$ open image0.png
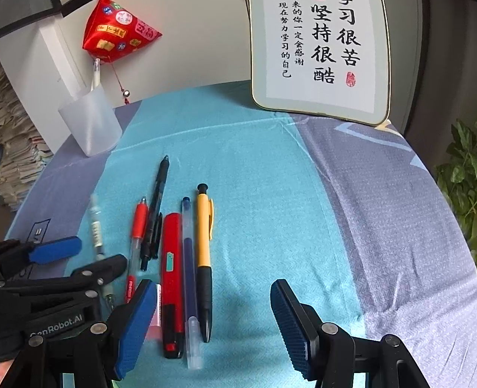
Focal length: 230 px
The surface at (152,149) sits 277 mm from the camera.
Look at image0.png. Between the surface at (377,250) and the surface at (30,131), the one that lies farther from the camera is the surface at (30,131).
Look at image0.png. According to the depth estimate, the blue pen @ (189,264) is 159 mm from the camera.
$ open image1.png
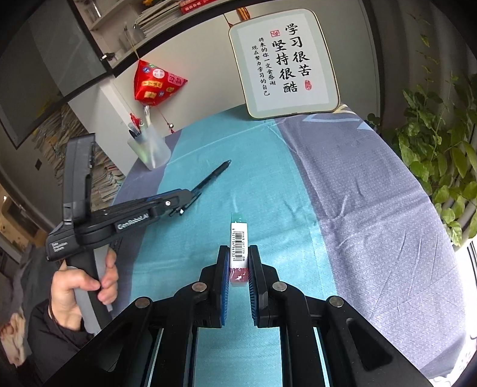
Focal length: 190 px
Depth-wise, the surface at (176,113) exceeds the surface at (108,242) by 574 mm.
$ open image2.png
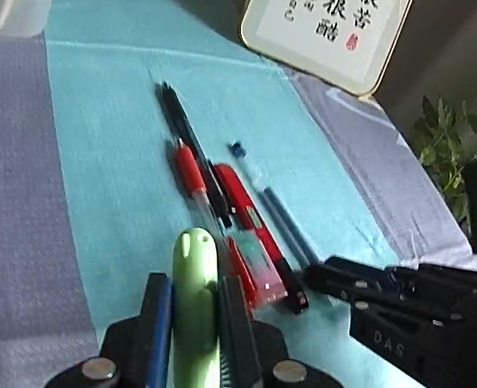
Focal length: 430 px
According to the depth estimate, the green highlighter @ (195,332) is 112 mm from the camera.
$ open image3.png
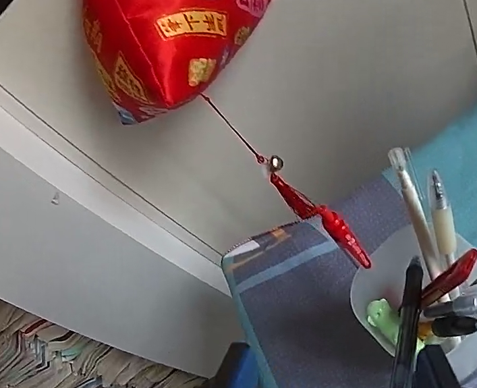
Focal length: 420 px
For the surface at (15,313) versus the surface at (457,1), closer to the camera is the surface at (457,1).
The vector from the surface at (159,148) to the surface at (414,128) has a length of 382 mm.
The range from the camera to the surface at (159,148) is 530 mm.
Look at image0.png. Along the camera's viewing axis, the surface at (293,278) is 147 mm out.
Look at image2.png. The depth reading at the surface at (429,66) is 896 mm.
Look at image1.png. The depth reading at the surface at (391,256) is 121 mm.
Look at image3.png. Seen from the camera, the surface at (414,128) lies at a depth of 599 mm.
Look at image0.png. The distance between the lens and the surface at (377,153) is 230 mm.
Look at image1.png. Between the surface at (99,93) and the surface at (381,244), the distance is 933 mm.
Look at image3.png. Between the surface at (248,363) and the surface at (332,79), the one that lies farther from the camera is the surface at (332,79).
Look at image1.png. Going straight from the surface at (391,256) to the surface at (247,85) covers 384 mm.
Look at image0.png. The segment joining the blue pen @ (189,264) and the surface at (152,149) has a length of 177 mm.
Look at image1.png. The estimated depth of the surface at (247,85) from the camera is 346 mm.
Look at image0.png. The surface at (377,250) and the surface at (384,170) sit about 101 mm from each other.
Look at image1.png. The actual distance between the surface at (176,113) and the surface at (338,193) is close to 714 mm.
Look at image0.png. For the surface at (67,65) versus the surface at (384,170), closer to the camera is the surface at (384,170).
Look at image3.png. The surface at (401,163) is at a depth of 191 mm.
